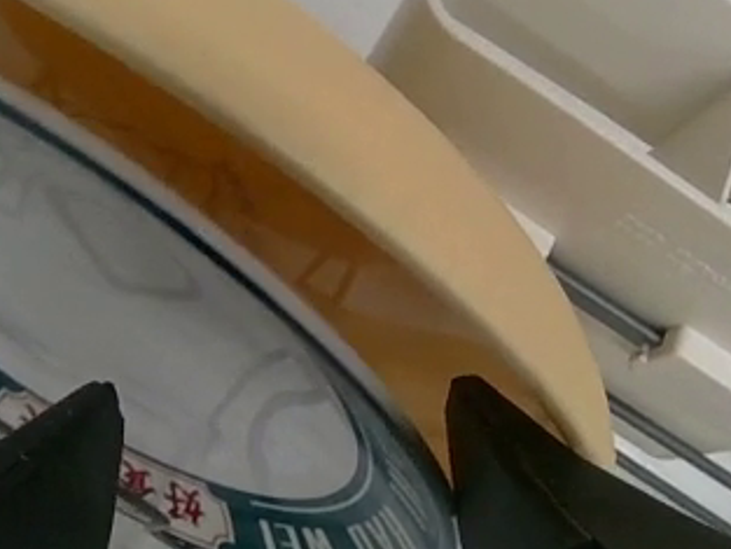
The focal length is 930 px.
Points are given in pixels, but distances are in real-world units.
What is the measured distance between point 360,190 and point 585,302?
106 mm

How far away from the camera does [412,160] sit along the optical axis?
100 millimetres

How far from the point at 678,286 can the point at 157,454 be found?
0.133 m

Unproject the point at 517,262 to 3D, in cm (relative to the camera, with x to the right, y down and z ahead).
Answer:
(1.8, -0.1, 10.9)

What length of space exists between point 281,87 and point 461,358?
0.198 ft

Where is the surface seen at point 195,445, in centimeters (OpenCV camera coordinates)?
(-4.1, 4.0, 21.7)

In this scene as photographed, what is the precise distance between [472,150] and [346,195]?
8.1cm

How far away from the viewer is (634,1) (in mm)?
177

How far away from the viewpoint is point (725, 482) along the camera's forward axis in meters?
0.309

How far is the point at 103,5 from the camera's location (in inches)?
3.27

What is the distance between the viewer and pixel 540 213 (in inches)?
6.83

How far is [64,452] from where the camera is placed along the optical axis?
0.372ft

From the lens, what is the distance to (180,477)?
0.234m

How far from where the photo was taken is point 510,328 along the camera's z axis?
4.04 inches

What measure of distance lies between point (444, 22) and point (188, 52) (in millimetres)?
68

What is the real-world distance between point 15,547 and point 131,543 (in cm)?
18.1

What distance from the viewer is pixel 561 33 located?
0.618ft

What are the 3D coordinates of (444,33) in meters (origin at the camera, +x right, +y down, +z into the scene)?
(0.012, -0.038, 0.146)
